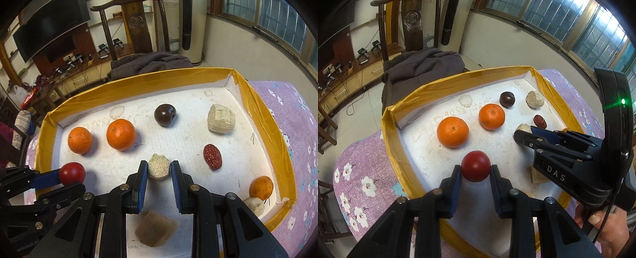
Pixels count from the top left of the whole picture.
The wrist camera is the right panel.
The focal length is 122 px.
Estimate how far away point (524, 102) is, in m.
0.23
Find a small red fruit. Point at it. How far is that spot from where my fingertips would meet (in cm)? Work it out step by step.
Where the fingertips would meet: pixel (474, 168), depth ≈ 13.1 cm
Small red fruit: pixel (476, 166), depth ≈ 10.6 cm
Ahead = object depth - fingertip depth = 10.6 - 13.1 = -2.5 cm
Right of the fingertips ≈ 0.1 cm
Down from the fingertips ≈ -0.8 cm
Straight-line distance = sqrt(ahead^2 + right^2 + down^2) = sqrt((-2.5)^2 + 0.1^2 + (-0.8)^2) = 2.6 cm
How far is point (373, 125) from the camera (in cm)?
85.1
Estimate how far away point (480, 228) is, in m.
0.11
